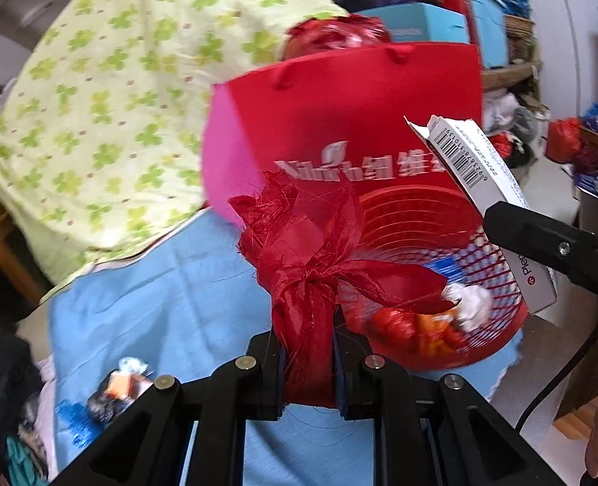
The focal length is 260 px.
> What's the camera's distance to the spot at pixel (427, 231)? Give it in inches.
13.5
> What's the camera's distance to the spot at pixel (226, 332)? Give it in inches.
15.6
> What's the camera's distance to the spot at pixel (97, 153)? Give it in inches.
29.1
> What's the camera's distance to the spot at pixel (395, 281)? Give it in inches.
5.1
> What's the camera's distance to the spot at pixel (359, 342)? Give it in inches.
3.5
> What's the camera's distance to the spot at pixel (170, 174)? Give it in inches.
33.8
